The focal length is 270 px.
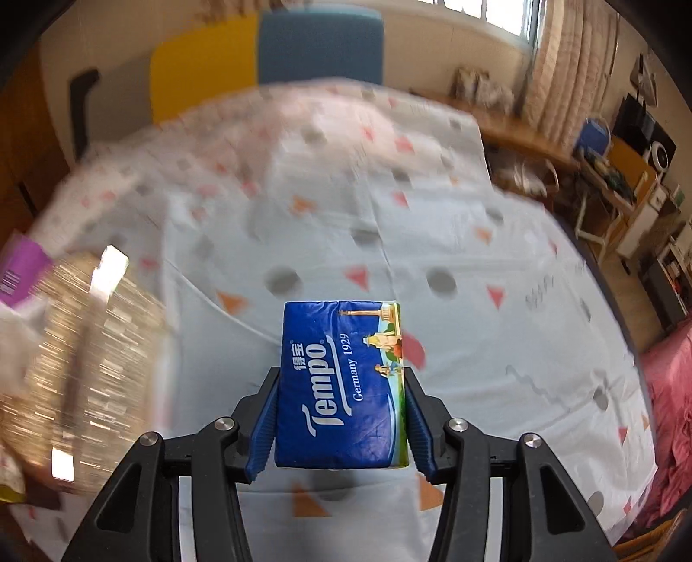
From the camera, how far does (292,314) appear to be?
113 millimetres

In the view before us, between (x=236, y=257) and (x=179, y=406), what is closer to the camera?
(x=179, y=406)

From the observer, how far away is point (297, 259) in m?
0.266

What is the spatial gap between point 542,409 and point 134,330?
0.334 metres

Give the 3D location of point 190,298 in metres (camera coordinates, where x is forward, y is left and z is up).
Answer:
(0.226, 0.142, 0.003)

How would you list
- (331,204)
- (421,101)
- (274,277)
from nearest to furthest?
1. (274,277)
2. (331,204)
3. (421,101)

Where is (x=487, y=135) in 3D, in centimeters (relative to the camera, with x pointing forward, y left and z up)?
(53.2, -40.1, 45.2)

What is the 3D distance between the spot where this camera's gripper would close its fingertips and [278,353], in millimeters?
95

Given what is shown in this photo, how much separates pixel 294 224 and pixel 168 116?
2.591 ft

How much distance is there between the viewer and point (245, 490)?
0.474 ft

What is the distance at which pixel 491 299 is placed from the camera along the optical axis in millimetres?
245

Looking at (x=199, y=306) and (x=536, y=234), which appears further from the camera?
(x=536, y=234)

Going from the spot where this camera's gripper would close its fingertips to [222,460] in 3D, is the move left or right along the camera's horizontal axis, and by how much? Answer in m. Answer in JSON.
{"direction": "left", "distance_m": 0.035}

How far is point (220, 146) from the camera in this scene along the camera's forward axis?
46.1 centimetres

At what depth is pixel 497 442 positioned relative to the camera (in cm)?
7.1

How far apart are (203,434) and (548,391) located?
0.898ft

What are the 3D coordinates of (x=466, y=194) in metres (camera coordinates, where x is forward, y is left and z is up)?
(0.351, -0.195, 0.165)

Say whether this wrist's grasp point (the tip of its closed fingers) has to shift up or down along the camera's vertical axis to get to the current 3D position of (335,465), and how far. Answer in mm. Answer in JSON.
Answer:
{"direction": "down", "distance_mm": 23}

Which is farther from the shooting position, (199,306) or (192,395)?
(199,306)

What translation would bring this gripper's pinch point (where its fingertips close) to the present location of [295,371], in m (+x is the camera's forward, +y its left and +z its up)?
(-0.027, 0.019, 0.009)

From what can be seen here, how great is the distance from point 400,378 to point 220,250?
0.232 meters

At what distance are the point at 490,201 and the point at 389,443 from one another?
0.395 metres

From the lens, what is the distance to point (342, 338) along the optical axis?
0.349ft

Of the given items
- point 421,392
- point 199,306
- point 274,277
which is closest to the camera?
point 421,392

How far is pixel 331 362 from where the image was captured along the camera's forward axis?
10.2 cm

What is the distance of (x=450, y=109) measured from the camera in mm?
634

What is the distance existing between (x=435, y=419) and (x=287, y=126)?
44.2 centimetres
